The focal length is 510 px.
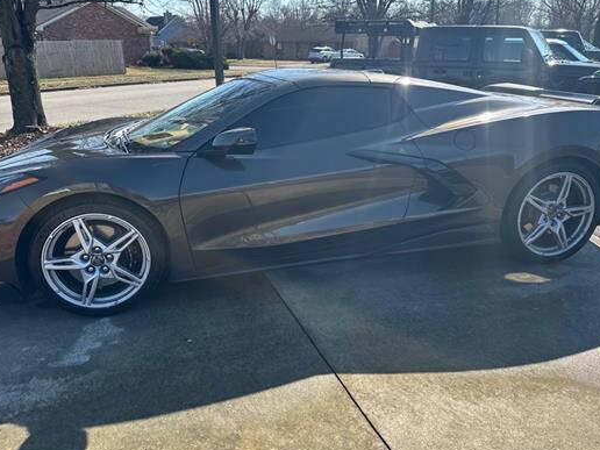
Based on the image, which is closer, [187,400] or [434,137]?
[187,400]

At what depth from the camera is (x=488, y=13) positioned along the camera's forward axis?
31676 mm

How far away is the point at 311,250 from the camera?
11.0ft

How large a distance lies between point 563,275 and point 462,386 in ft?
5.63

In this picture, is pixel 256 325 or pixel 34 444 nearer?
pixel 34 444

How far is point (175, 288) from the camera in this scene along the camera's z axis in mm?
3552

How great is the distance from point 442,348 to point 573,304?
3.66ft

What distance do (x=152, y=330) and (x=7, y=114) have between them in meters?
11.7

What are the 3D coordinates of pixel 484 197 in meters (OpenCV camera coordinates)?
(1.30, -0.20, 3.63)

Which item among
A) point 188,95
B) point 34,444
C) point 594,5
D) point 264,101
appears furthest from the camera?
point 594,5

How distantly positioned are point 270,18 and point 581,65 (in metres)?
63.5

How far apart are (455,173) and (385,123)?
0.59m

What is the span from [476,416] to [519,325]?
3.07 ft

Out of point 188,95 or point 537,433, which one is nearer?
point 537,433

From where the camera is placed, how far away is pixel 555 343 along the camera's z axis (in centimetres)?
295

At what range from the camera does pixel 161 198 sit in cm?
305

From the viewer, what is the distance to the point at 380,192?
11.2 ft

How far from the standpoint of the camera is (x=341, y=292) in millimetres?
3514

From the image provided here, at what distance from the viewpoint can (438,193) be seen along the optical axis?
3.53m

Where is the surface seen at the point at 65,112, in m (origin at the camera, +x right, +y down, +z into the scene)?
(-5.86, -2.82, 12.76)

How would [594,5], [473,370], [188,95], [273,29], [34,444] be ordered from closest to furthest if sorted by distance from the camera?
1. [34,444]
2. [473,370]
3. [188,95]
4. [594,5]
5. [273,29]

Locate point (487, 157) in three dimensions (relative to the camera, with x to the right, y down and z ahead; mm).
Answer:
(1317, -474, 3597)

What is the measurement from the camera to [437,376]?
267 cm
